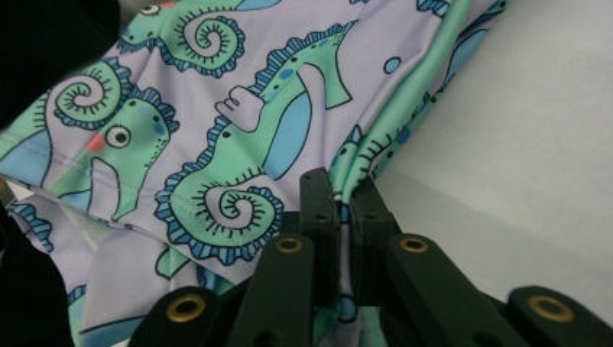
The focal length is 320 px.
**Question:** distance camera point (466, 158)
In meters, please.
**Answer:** 0.109 meters.

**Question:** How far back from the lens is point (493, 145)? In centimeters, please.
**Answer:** 10.8 centimeters.

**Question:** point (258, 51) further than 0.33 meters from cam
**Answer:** No.

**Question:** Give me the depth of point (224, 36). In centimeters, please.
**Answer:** 14.9 centimeters.

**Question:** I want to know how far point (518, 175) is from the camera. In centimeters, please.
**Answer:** 10.2 centimeters.

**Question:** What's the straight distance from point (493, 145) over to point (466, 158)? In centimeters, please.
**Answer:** 1.0 centimeters.

